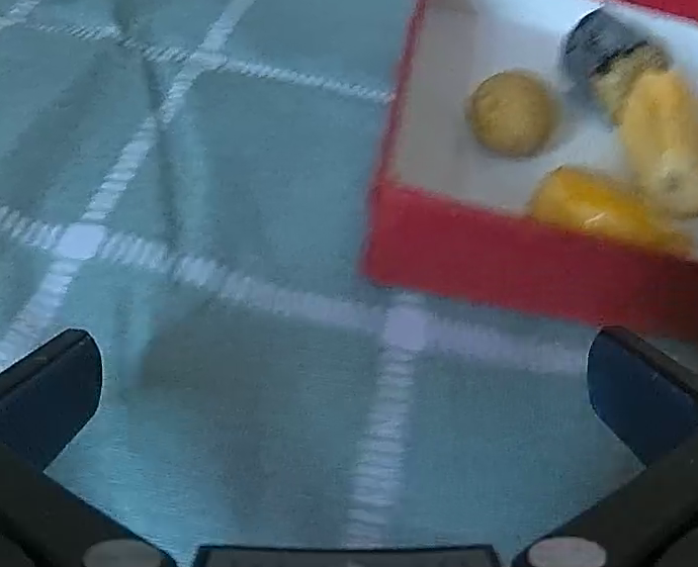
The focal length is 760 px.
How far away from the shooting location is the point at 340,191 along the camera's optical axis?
23.1cm

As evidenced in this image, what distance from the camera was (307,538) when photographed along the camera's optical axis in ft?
0.499

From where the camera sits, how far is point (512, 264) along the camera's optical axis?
18.9 cm

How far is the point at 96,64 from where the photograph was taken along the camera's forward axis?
0.846ft

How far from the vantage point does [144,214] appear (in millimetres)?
209

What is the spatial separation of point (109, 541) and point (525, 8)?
0.309 m

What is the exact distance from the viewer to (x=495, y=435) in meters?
0.178

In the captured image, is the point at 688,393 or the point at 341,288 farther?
the point at 341,288

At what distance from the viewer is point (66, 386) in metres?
0.125

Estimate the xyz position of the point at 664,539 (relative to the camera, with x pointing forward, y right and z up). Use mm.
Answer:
(68, 31, -27)

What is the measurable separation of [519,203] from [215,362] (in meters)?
0.110

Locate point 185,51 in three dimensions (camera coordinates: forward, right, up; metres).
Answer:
(0.273, -0.063, 0.087)

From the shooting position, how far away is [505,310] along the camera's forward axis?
8.03 inches

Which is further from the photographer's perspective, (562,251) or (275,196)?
(275,196)

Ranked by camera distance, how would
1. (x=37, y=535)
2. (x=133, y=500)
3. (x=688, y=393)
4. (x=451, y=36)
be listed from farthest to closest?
(x=451, y=36), (x=133, y=500), (x=688, y=393), (x=37, y=535)

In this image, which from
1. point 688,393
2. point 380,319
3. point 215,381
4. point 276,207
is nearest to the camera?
point 688,393

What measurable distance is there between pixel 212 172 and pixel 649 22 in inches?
8.63

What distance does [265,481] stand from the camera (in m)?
0.160

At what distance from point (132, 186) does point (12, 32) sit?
109 mm

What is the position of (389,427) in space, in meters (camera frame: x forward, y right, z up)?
(0.176, 0.009, -0.034)

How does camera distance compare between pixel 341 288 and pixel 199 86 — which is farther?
pixel 199 86

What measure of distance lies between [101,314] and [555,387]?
0.380 ft

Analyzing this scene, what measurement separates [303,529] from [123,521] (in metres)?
0.037
